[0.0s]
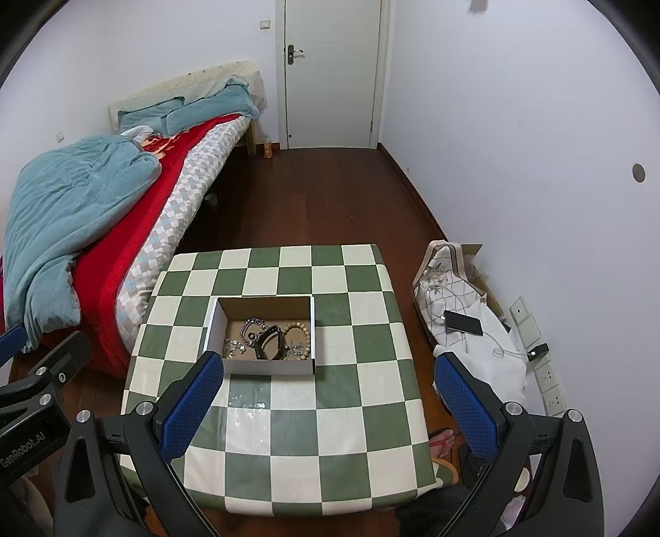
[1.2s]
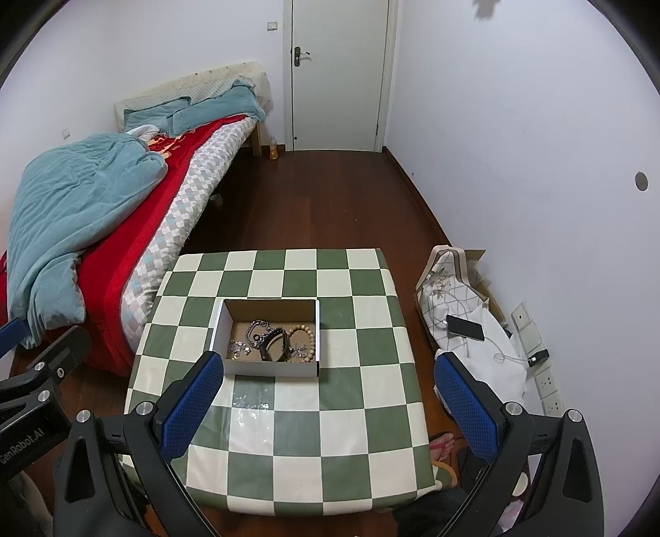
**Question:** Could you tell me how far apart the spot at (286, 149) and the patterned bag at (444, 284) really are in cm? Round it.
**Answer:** approximately 197 cm

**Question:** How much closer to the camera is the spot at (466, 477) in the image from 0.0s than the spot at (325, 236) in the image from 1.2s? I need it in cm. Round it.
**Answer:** 78 cm

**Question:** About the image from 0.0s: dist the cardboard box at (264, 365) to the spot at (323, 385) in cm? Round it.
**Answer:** approximately 10 cm

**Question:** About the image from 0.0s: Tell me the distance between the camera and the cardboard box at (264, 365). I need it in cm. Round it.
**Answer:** approximately 38 cm

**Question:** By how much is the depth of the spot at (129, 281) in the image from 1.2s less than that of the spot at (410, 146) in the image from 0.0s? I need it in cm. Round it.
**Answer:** 102 cm

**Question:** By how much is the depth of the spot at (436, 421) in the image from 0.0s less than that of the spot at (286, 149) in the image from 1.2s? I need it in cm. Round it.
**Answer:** 142 cm

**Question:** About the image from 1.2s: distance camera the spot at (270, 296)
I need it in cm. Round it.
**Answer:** approximately 53 cm

